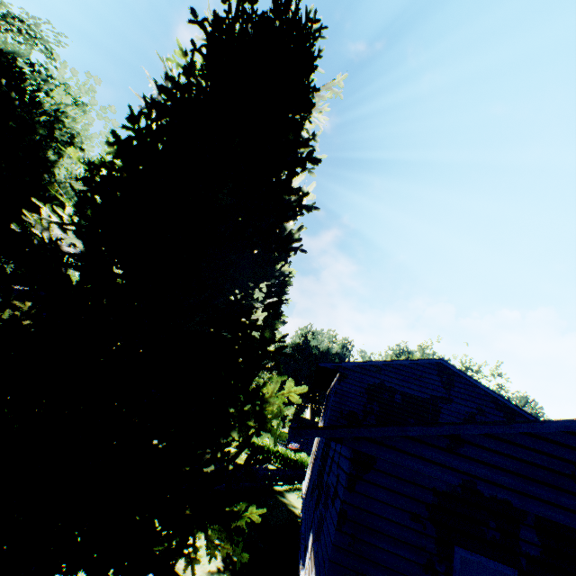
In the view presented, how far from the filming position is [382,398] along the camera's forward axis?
51.2 ft

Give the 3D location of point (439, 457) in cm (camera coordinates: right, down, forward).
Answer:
(306, 342, 580)

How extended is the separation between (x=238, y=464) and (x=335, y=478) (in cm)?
442

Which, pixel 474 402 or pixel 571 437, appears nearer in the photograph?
pixel 571 437

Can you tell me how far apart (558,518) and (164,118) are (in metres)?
11.8

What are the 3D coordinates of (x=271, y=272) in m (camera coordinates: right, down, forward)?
(-0.40, -0.38, 6.91)

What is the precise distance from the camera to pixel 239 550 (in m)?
4.74

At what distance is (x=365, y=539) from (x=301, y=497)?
1972 centimetres

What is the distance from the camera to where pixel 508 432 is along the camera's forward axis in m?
5.48

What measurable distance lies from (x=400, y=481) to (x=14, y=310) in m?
6.73

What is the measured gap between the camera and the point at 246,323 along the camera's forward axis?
17.8 feet

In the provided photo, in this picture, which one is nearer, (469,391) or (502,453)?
(502,453)

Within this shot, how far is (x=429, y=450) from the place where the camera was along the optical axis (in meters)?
5.87

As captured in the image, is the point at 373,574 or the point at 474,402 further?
the point at 474,402

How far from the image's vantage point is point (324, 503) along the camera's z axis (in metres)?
8.02

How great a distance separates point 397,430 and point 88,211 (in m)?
7.14

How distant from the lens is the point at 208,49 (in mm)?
6320

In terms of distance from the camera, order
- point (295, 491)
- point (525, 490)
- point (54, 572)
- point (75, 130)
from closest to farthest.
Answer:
point (54, 572), point (525, 490), point (295, 491), point (75, 130)

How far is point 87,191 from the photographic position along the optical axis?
441 centimetres

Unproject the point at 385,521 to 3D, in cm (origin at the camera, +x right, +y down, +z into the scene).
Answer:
(183, 438, 540)

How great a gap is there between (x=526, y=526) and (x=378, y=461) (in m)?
2.74

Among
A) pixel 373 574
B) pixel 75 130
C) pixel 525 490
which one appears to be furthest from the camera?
pixel 75 130

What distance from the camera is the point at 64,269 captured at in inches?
215
